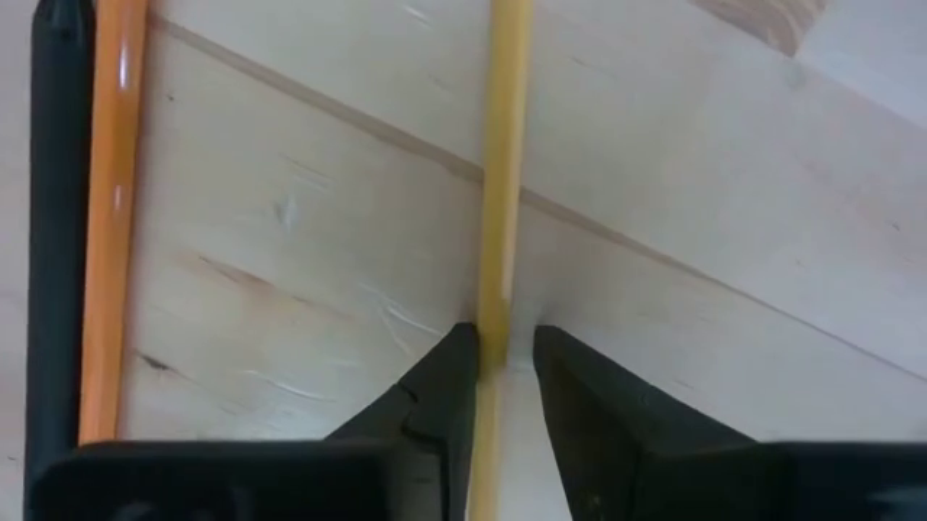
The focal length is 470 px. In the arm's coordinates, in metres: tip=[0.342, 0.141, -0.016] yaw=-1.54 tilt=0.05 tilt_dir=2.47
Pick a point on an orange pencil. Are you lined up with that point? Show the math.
Orange pencil: pixel (110, 217)
Spot straight below the gripper: (509, 343)
Error right in the picture ≈ -0.078 m
Error up in the picture ≈ 0.032 m
Picture right, in the arm's axes = (cos(yaw), sin(yaw)) = (cos(-1.54), sin(-1.54)) = (0.031, -1.000)
Picture up, in the arm's axes = (-sin(yaw), cos(yaw)) = (1.000, 0.031)
Move = error right · picture right + error up · picture up = -0.078 · (0.031, -1.000) + 0.032 · (1.000, 0.031) = (0.030, 0.079) m
Goal = tip + move = (0.342, 0.141) + (0.030, 0.079) = (0.372, 0.220) m
Length of the move = √(0.030² + 0.079²) = 0.085 m
Lined up (within 0.02 m)? 0.085 ≥ 0.02, so no
